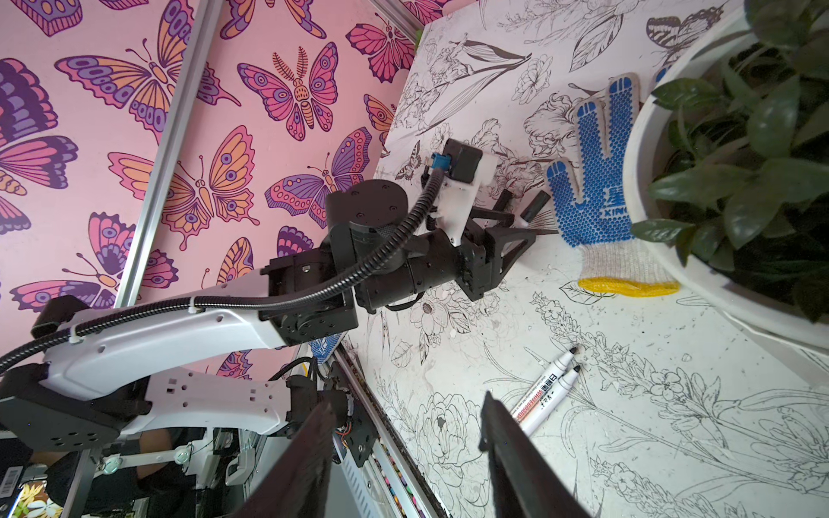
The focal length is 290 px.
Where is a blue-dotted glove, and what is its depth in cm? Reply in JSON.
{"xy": [620, 268], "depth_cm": 27.5}
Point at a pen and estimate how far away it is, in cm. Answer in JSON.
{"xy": [559, 364], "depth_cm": 29.7}
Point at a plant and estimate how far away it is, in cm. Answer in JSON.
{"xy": [744, 182], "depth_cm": 10.2}
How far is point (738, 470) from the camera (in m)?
0.206
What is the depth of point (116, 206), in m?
0.543
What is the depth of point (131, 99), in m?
0.511
